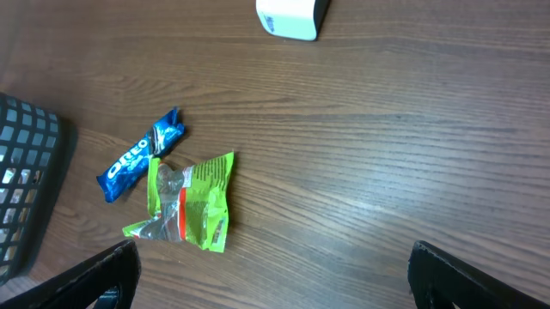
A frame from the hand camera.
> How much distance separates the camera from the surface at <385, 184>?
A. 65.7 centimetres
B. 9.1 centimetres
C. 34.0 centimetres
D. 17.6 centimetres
C.
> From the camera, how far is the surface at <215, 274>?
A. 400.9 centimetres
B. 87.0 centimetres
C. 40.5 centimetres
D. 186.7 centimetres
C.
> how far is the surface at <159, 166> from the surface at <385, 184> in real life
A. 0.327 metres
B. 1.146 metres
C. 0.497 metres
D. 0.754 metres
A.
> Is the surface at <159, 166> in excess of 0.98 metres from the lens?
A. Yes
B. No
B.
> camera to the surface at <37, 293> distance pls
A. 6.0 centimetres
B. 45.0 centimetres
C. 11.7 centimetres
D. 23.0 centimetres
A.
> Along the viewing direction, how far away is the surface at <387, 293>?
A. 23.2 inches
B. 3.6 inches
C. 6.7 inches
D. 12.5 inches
D.
